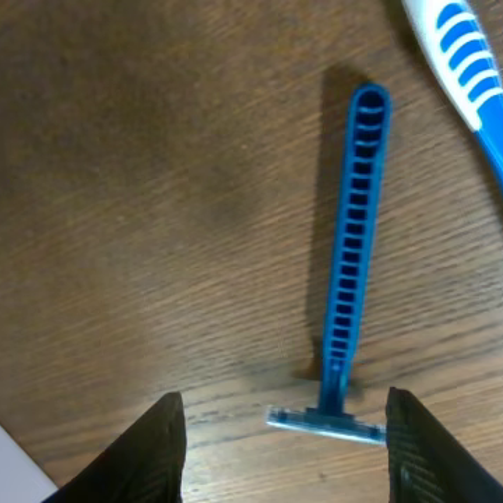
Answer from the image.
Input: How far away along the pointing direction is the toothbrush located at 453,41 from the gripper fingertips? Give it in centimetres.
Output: Roughly 4.6 centimetres
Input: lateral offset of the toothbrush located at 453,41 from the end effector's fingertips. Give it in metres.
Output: 0.042 metres to the right
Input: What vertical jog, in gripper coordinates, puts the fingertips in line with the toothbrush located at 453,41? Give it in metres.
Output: 0.072 metres up
